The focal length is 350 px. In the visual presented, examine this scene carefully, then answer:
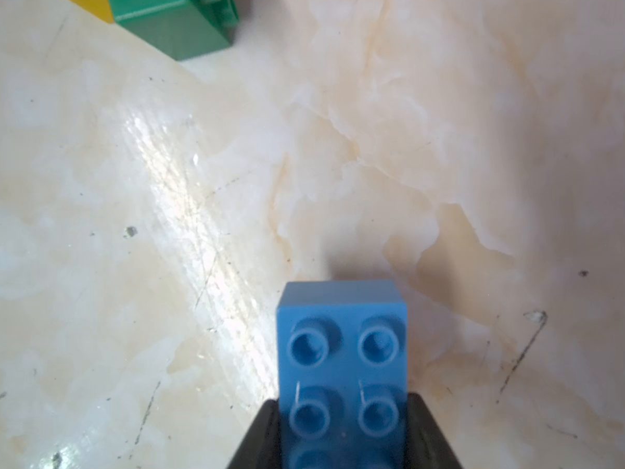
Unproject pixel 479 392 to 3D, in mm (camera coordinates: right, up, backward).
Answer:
(60, -53, -123)

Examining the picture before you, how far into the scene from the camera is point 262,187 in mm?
120

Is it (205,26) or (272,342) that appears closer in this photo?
(205,26)

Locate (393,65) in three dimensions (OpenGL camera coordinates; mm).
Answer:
(27, 51, -110)

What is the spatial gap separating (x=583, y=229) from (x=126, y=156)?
0.157 meters

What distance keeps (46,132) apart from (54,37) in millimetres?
29

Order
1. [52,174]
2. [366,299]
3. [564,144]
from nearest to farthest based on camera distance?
[366,299] < [564,144] < [52,174]

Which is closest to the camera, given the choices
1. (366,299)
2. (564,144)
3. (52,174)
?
(366,299)

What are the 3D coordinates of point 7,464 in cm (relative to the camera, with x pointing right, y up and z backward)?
(-11.3, -8.0, -14.6)

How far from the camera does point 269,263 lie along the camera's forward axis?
0.124 m

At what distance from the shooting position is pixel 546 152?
108 mm

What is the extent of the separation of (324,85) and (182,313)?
0.290 ft

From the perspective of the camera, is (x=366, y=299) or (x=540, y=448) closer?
(x=366, y=299)

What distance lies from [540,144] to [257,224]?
98 mm

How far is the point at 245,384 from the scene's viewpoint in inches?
5.17

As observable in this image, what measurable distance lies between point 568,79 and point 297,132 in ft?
0.294

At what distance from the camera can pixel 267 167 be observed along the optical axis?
11.9 cm

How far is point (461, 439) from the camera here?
12.6 cm

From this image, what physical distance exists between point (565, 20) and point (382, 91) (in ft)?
0.203

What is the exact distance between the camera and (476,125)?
11.0cm

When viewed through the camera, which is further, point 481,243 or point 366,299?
point 481,243

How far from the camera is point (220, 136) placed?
0.120m

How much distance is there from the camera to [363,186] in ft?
0.383
